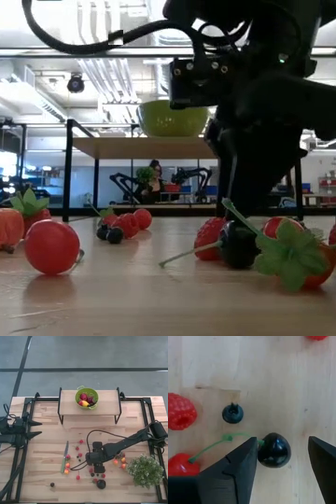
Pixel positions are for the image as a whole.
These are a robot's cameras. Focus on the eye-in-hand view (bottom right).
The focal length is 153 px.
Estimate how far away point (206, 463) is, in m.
0.120
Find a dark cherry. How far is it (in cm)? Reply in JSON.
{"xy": [273, 449], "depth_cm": 10.9}
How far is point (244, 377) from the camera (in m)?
0.119
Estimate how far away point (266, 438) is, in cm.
11.7
